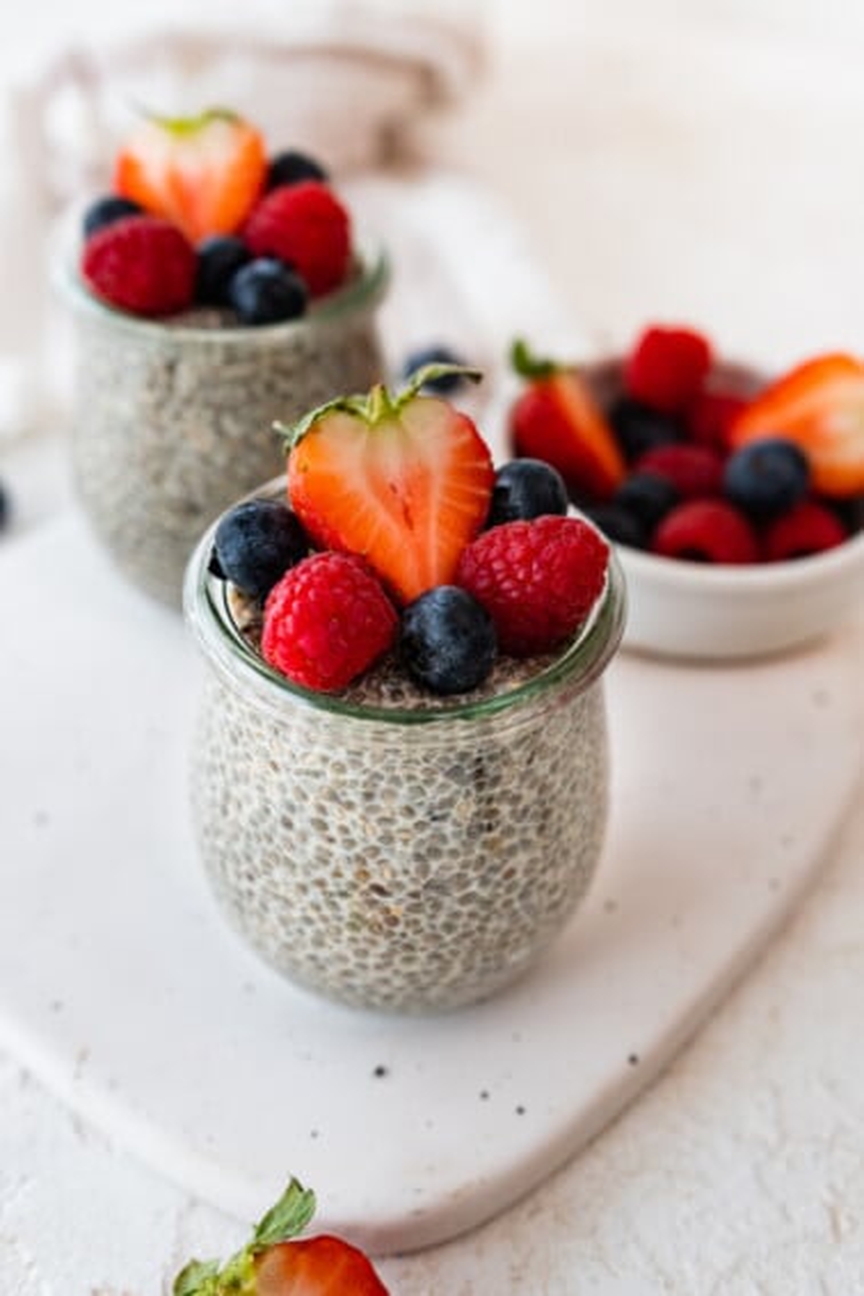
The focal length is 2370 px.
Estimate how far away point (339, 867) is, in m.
0.397
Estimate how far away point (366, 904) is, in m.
0.400
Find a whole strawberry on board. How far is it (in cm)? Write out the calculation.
Location: (284, 1260)
Edge pixels: (177, 1276), (362, 1253)
Apparent span = sqrt((362 - 177)^2 + (1276 - 1253)^2) = 186 px
Physical span: about 2.9 cm
Depth = focal length * physical span / apparent span = 2370 * 2.9 / 186 = 37.0 cm
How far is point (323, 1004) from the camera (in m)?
0.436
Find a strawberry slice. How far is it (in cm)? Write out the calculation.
Location: (392, 481)
Edge pixels: (321, 408), (460, 554)
Apparent span = sqrt((460 - 321)^2 + (554 - 408)^2) = 202 px
Physical span: about 3.3 cm
Depth = focal length * physical span / apparent span = 2370 * 3.3 / 202 = 38.7 cm
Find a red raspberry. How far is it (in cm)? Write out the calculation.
Location: (536, 579)
Edge pixels: (485, 606), (604, 542)
Apparent span = sqrt((604 - 485)^2 + (606 - 542)^2) = 135 px
Physical span: about 2.2 cm
Depth = focal length * physical span / apparent span = 2370 * 2.2 / 135 = 38.6 cm
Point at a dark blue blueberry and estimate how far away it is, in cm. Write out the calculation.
Location: (446, 641)
Edge pixels: (435, 588), (460, 691)
Apparent span = sqrt((460 - 435)^2 + (691 - 588)^2) = 106 px
Physical span: about 1.7 cm
Depth = focal length * physical span / apparent span = 2370 * 1.7 / 106 = 38.0 cm
